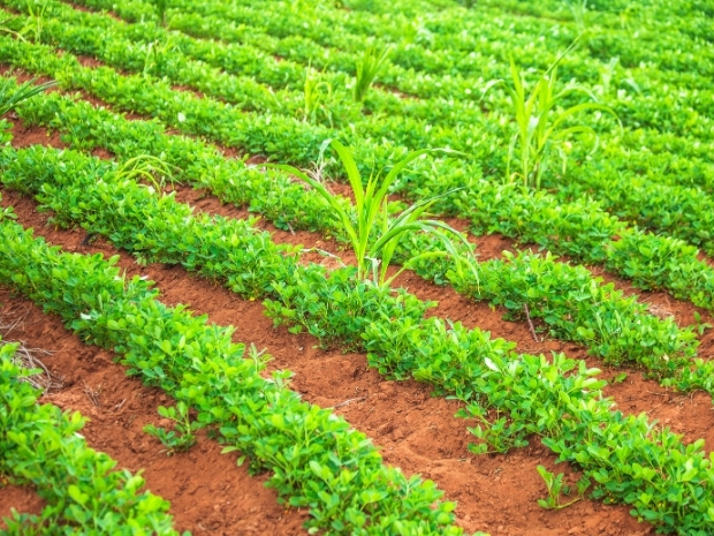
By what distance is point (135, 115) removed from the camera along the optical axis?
20.3 feet

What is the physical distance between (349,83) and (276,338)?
3.62m

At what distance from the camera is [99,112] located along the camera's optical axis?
18.7 feet

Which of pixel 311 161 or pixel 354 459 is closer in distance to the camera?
pixel 354 459

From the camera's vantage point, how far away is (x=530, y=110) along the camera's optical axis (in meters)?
5.27

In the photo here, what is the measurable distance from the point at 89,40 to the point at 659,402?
575cm

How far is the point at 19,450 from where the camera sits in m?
2.96

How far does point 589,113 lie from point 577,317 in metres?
3.46

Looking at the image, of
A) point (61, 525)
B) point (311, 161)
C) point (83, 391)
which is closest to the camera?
point (61, 525)

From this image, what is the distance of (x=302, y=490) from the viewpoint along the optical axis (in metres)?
3.05

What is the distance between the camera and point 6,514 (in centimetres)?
290

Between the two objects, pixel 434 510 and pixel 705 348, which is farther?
pixel 705 348

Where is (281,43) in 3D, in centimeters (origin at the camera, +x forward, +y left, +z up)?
(797, 76, 227)

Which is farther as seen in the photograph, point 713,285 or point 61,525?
point 713,285

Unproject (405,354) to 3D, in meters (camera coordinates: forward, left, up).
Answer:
(3.83, -0.24, -0.42)

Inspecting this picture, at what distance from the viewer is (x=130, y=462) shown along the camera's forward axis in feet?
10.6

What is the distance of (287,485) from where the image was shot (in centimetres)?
306

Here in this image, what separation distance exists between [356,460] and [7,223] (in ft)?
8.05

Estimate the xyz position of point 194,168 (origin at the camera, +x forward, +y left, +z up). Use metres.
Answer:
(5.28, 1.09, 0.66)

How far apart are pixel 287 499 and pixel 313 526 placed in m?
0.18

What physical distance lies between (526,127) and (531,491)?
277 centimetres

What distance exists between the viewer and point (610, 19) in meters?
10.1

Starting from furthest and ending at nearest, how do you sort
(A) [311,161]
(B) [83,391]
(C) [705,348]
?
(A) [311,161] → (C) [705,348] → (B) [83,391]
